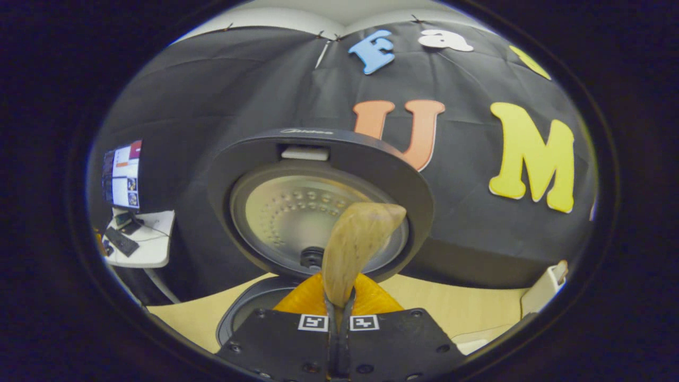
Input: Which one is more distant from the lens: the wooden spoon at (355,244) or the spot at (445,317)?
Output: the spot at (445,317)
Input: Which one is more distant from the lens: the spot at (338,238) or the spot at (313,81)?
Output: the spot at (313,81)
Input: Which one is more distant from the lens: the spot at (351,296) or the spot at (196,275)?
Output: the spot at (196,275)
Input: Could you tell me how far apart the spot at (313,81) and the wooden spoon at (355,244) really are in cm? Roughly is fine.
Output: 100 cm
